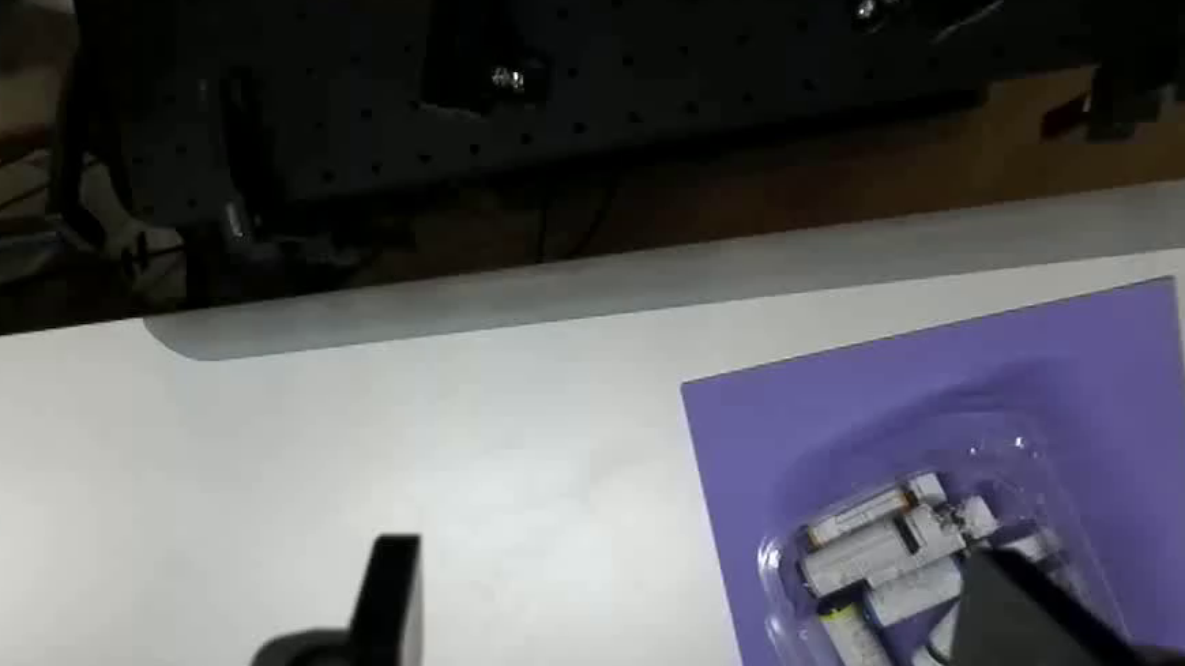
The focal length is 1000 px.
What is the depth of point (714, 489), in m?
0.61
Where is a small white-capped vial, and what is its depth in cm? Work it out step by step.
Location: (917, 492)
Endpoints: (807, 533), (940, 484)
Size in pixels = sqrt((940 - 807)^2 + (533 - 484)^2) = 142 px
Physical size ≈ 7.6 cm
Depth = focal length * physical size / size in pixels = 1000 * 7.6 / 142 = 53.5 cm
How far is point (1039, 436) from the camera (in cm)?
55.8
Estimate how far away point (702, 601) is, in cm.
62.6
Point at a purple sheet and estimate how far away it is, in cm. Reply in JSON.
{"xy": [1098, 342], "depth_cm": 54.1}
